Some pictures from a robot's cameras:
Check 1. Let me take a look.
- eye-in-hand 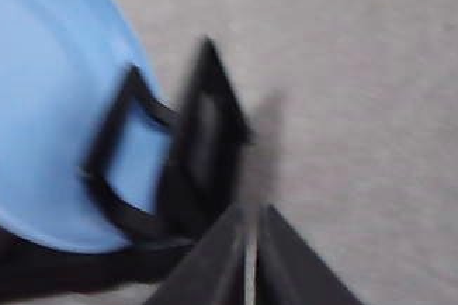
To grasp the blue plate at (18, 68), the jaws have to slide left.
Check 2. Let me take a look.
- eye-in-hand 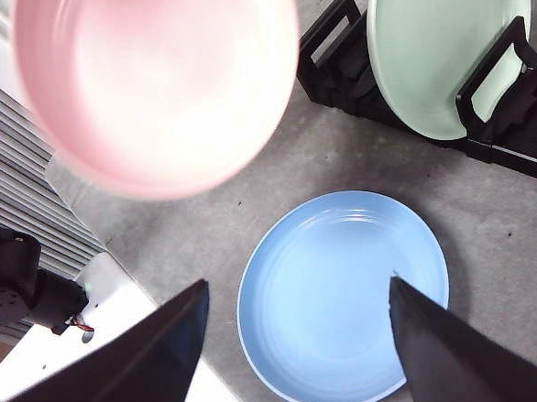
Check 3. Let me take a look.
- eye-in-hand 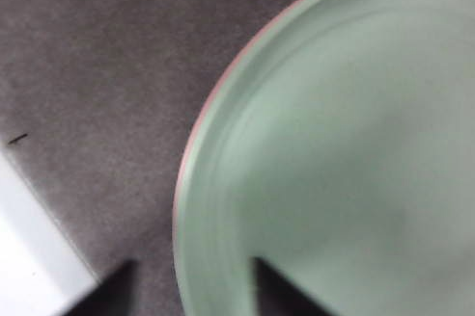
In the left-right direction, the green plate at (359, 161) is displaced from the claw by 7.4 centimetres to the right.
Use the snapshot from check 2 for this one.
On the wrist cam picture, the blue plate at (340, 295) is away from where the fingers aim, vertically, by 15.4 centimetres down.
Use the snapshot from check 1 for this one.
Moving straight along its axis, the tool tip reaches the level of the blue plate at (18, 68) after 22.5 centimetres.
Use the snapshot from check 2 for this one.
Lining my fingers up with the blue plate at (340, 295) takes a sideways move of 4.0 centimetres to the right.
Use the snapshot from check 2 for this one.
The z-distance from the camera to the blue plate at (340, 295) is 38.2 centimetres.
